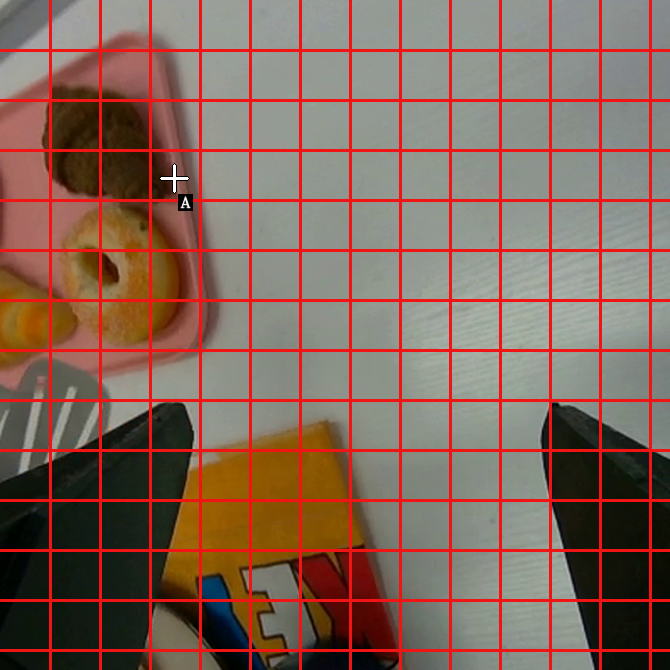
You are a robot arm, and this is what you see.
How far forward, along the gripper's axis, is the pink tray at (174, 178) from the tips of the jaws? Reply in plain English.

Counting only the direction the gripper points, the pink tray at (174, 178) is ahead of the jaw tips by 0.272 metres.

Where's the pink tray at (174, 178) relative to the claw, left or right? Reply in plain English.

To reach the pink tray at (174, 178), the hand has to go left.

